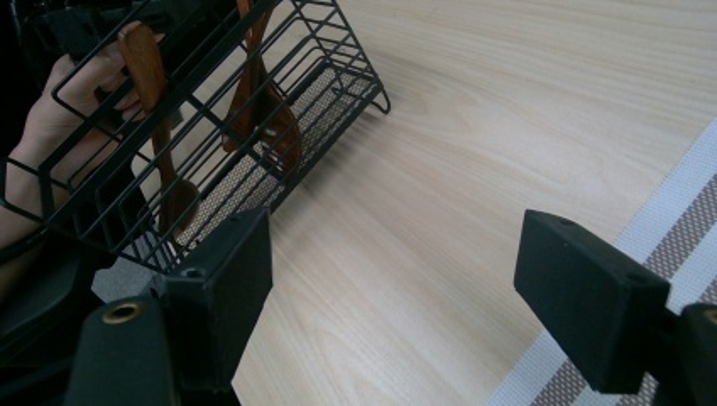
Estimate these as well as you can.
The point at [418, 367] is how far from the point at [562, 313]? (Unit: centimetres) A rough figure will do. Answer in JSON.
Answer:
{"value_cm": 13}
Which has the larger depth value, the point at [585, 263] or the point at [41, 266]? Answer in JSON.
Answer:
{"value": "point at [41, 266]"}
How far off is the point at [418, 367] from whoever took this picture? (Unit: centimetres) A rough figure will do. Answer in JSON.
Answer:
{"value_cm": 20}
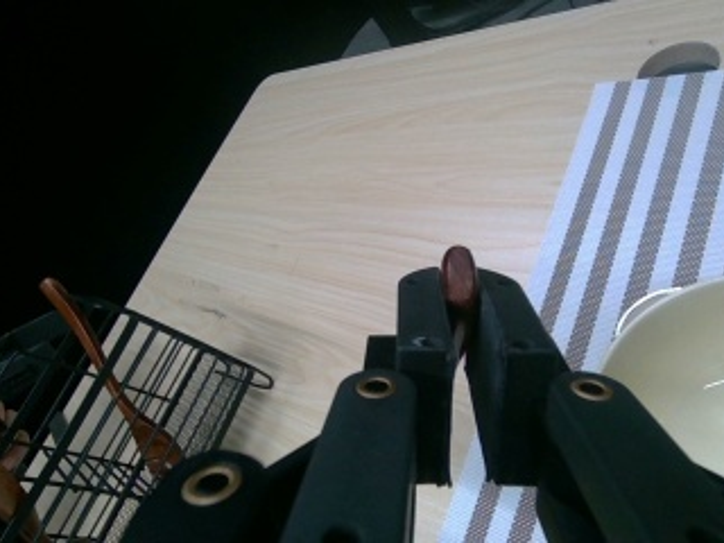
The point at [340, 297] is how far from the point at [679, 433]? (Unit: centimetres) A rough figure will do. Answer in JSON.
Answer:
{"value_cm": 26}
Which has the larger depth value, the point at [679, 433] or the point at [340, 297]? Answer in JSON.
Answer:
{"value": "point at [340, 297]"}
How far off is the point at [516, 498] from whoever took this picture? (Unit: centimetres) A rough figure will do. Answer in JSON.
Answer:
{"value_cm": 25}
